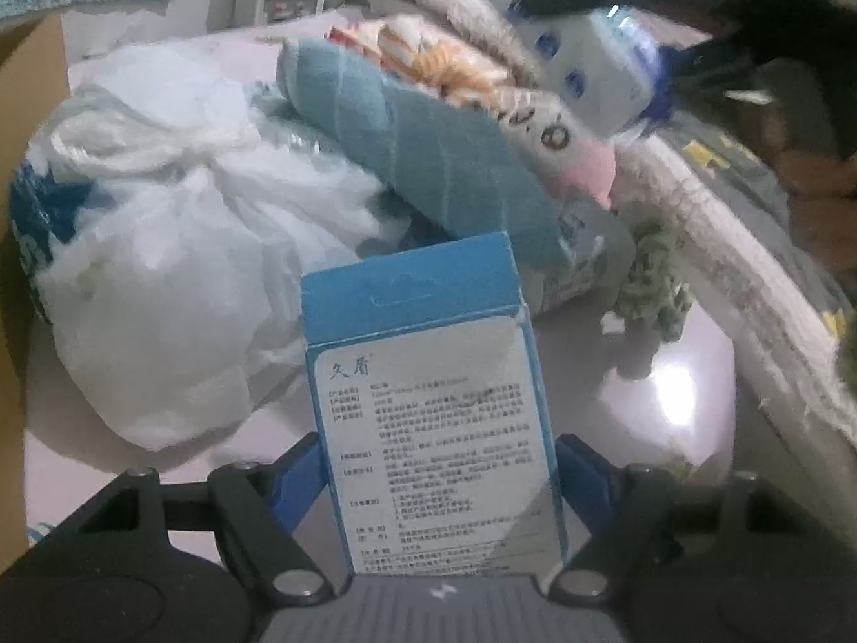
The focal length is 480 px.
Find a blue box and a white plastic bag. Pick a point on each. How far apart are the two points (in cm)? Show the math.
Blue box: pixel (430, 407), depth ≈ 12.2 cm
White plastic bag: pixel (180, 275), depth ≈ 15.5 cm
Offset across the image ≈ 10.0 cm
Depth offset = 15.5 - 12.2 = 3.3 cm
Distance = √(offset across the image² + depth offset²) = √(10.0² + 3.3²) = 10.5 cm
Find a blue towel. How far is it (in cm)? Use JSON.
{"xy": [430, 162], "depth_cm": 24.3}
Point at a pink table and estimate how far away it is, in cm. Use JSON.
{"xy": [664, 379], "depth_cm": 27.9}
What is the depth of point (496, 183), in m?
0.245
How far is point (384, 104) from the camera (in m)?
0.243
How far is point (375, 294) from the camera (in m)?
0.129
